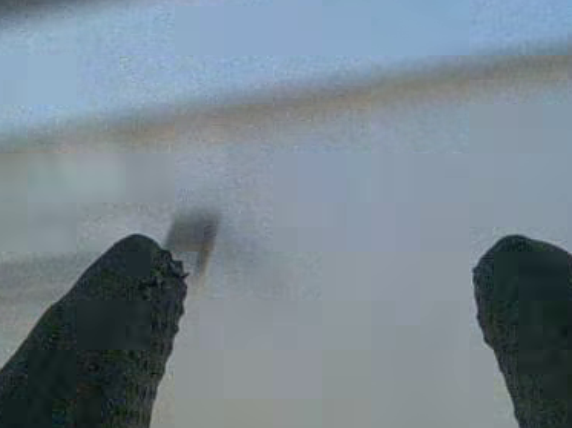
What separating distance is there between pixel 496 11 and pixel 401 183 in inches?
2.99

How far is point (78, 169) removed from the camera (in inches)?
9.77

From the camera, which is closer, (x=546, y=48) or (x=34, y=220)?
(x=546, y=48)

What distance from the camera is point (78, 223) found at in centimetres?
26.2

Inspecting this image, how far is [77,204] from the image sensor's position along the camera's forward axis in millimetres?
257

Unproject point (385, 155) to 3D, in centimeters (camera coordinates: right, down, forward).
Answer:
(3.8, -2.2, 23.8)

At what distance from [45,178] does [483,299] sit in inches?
7.83

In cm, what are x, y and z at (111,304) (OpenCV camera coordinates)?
(-2.2, 1.2, 7.9)

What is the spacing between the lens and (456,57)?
0.20m

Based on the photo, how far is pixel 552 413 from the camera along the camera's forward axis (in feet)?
0.26

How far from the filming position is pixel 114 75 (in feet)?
0.69

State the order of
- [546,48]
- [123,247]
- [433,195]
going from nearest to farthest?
[123,247] < [546,48] < [433,195]

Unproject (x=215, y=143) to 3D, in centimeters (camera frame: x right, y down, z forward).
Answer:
(-2.7, -2.7, 23.8)

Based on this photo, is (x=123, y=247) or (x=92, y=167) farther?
(x=92, y=167)

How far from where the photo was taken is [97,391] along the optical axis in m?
0.07

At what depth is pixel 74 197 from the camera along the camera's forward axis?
0.26 metres

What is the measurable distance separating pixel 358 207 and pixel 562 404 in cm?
17.7

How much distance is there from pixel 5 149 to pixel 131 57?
75mm

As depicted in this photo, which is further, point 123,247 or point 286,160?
point 286,160

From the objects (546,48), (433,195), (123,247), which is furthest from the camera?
(433,195)

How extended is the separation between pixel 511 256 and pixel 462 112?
5.57 inches

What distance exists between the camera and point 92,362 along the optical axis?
0.07 meters
